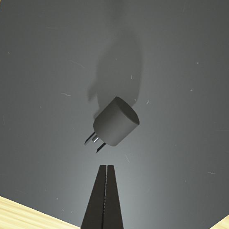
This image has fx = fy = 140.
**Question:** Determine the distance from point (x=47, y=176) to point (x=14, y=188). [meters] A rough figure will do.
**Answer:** They're about 0.05 m apart.

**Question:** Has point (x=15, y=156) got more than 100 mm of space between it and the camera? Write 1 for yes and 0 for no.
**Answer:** 1

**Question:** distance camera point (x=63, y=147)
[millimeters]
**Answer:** 148 mm.

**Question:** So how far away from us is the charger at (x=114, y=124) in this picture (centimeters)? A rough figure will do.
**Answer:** Its depth is about 10 cm.

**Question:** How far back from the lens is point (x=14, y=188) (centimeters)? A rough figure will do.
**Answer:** Looks like 17 cm.

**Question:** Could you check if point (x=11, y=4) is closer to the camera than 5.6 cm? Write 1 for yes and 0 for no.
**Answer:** 0

